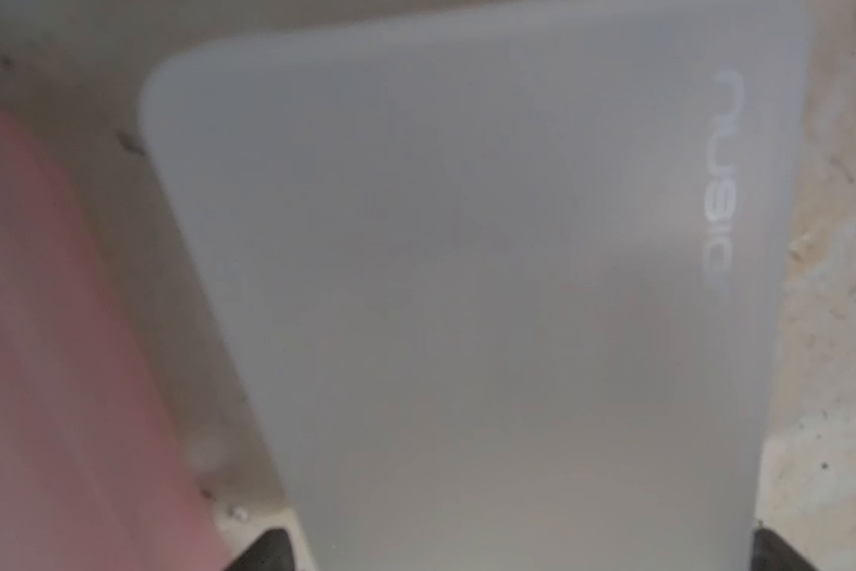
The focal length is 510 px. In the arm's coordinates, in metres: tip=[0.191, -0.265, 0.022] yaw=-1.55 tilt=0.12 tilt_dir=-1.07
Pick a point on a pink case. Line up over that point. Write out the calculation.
Pink case: pixel (60, 530)
Spot straight below the gripper: (496, 493)
Gap right in the picture ≈ -0.078 m
Gap up in the picture ≈ 0.005 m (measured parallel to the ground, though from here the point appears below the landing spot)
Picture right, in the arm's axes = (cos(yaw), sin(yaw)) = (cos(-1.55), sin(-1.55)) = (0.021, -1.000)
Picture up, in the arm's axes = (-sin(yaw), cos(yaw)) = (1.000, 0.021)
Move = gap right · picture right + gap up · picture up = -0.078 · (0.021, -1.000) + 0.005 · (1.000, 0.021) = (0.003, 0.078) m
New position = tip + move = (0.191, -0.265) + (0.003, 0.078) = (0.194, -0.187) m
Length of the move = √(0.003² + 0.078²) = 0.078 m
Lined up already (within 0.02 m)? 0.078 ≥ 0.02, so no
